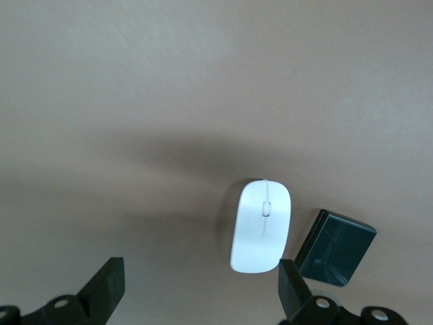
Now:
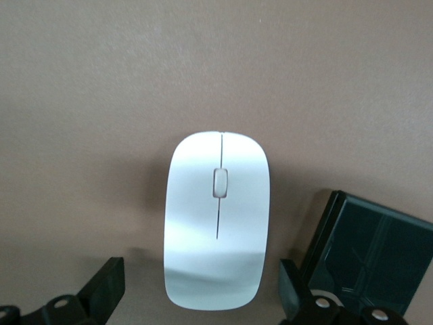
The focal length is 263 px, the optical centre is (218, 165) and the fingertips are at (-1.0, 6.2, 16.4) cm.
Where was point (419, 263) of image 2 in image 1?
[362, 247]
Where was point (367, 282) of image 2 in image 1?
[333, 254]
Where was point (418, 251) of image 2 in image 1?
[362, 240]
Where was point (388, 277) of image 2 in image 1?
[344, 254]
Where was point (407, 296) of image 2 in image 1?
[354, 264]
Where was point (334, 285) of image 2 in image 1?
[310, 258]
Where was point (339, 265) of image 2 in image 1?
[317, 245]
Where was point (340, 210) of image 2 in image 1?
[325, 222]
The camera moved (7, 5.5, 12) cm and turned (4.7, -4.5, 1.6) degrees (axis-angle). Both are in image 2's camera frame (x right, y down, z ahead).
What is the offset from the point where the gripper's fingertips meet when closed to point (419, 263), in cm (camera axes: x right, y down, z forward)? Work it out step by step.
Match in image 1: (362, 247)
Lens distortion: small
Corrected for the turn = (362, 247) rotated by (-4.7, 4.5, -1.6) degrees = (398, 271)
Shift in x = 398 - 419 = -21 px
Pixels from centre = 398 - 218 = 180 px
Depth = (focal length * move right - pixels from centre * move ahead) / shift = (263 * 7 - 180 * 12) / (-21) = (1841 - 2160) / (-21) = -319 / (-21) = 15.2 cm
Right of the camera = (x - centre x) * depth / focal length = (419 - 218) * 15.2 / 263 = 11.6 cm
Down from the camera = (y - centre y) * depth / focal length = (263 - 165) * 15.2 / 263 = 5.7 cm
Offset = (right, down, depth) - fingertips = (11.6, 5.7, 15.2) - (-1.0, 6.2, 16.4) = (12.6, -0.5, -1.2) cm
Would closing now pinch that exact spot? no
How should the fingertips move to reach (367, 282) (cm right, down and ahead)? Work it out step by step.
Match in image 1: (333, 254)
Lens distortion: small
Corrected for the turn = (333, 254) rotated by (-4.7, 4.5, -1.6) degrees = (366, 279)
Shift in y = 279 - 282 = -3 px, too small to triangulate
Depth by eye ~ 15.9 cm
Right of the camera = (x - centre x) * depth / focal length = (367 - 218) * 15.9 / 263 = 9.0 cm
Down from the camera = (y - centre y) * depth / focal length = (282 - 165) * 15.9 / 263 = 7.1 cm
Offset = (right, down, depth) - fingertips = (9.0, 7.1, 15.9) - (-1.0, 6.2, 16.4) = (10.0, 0.9, -0.5) cm
Would closing now pinch that exact spot? no
